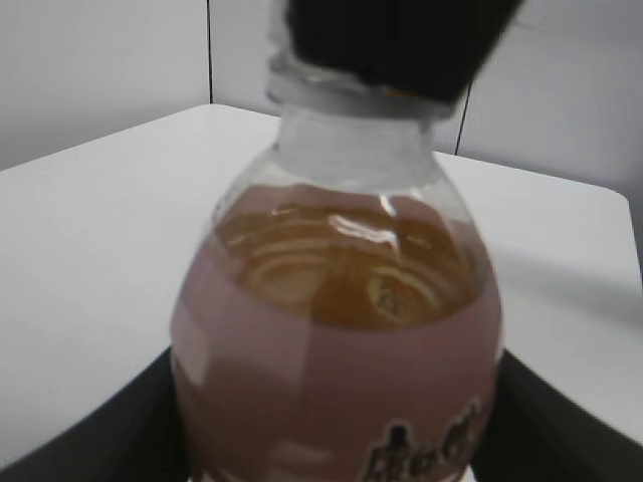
Q1. the surface at <600, 216> further than 100 cm from cam
(Y/N)
A1. N

Q2. Camera-to-surface at <119, 293> range in cm? Leave out the unit.
A2. 31.7

Q3. Judge whether the surface at <28, 240> lies more than 90 cm away from the camera. (Y/N)
A3. N

